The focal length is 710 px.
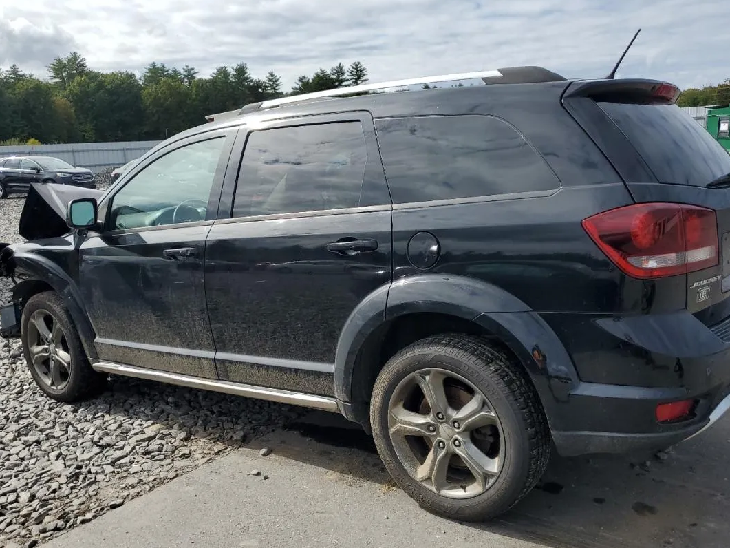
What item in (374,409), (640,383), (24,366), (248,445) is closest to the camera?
(640,383)

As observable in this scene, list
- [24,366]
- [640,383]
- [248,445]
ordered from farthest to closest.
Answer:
[24,366], [248,445], [640,383]

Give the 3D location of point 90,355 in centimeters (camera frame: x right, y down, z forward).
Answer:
(-181, 54, 470)

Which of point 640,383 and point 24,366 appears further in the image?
point 24,366

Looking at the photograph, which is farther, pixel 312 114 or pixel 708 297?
pixel 312 114

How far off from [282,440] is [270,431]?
16 cm

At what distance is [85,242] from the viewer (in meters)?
4.61

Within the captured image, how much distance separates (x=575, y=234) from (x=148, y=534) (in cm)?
228

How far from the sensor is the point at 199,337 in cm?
404

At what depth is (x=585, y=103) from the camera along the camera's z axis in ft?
9.73

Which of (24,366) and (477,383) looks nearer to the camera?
(477,383)

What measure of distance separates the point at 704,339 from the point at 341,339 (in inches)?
61.7

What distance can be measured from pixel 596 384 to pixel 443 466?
818 mm

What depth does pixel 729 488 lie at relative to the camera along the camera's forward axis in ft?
11.0

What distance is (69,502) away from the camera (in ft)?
11.7

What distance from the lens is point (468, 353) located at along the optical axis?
3.03 m

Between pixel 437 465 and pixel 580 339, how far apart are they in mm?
906

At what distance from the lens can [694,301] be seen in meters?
2.83

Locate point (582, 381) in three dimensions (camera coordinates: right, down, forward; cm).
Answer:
(86, 42, 280)

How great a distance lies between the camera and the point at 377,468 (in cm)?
377

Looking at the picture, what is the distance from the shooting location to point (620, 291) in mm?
2690

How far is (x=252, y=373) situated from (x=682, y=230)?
224cm

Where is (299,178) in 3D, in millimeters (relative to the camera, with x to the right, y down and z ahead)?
(-335, -488, 3664)
